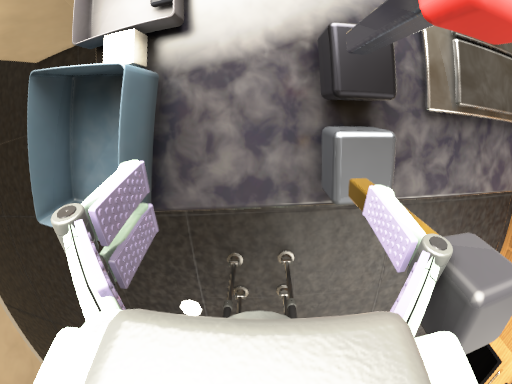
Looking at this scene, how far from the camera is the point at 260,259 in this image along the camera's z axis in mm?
1484

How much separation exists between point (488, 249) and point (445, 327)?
0.140 feet

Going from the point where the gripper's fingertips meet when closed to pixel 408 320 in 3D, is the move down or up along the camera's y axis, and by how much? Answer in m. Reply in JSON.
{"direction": "down", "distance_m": 0.032}

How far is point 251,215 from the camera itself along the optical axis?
1.396 m

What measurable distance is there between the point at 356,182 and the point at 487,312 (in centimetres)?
17.4

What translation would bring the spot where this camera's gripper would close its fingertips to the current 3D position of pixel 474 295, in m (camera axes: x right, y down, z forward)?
(0.076, 0.033, -0.069)

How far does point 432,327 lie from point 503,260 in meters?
0.044

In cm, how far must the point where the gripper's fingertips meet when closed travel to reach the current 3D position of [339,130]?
21.5

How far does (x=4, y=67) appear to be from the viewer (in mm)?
1094

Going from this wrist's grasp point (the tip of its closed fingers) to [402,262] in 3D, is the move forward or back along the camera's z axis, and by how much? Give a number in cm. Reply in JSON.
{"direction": "back", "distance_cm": 4.0}

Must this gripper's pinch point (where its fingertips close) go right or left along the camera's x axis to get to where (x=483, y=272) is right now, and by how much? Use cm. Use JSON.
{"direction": "right", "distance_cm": 8.8}

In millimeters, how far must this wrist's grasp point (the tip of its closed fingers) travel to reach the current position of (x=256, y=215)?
1269

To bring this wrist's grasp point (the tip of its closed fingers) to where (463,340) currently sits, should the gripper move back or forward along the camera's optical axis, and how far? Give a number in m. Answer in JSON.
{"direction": "back", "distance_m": 0.067}

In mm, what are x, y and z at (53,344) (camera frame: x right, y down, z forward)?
(-39, 30, 33)

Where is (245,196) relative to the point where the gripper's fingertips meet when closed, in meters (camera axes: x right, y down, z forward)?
(-0.018, 0.003, 0.276)

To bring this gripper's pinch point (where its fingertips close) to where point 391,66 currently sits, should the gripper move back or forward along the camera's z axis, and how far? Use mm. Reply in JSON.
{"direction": "forward", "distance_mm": 133}

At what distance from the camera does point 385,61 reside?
264 millimetres

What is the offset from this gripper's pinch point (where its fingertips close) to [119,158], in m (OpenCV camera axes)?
(-0.167, -0.045, 0.148)

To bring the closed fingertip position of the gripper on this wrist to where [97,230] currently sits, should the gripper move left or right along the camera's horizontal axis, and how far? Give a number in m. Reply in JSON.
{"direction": "left", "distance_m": 0.063}

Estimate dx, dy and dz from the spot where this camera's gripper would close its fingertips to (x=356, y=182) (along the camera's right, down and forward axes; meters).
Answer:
(0.091, -0.013, 0.093)
